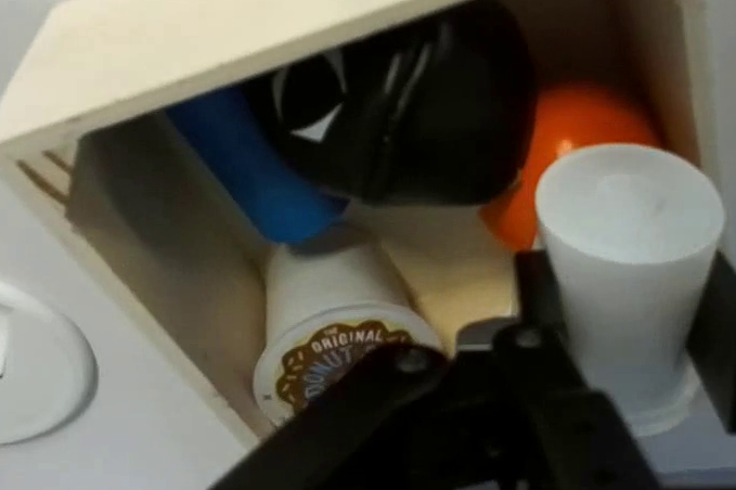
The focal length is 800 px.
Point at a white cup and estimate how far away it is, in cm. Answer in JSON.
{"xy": [628, 202], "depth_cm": 14.9}
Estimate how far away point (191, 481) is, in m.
0.322
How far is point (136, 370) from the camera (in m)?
0.276
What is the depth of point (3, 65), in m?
0.198
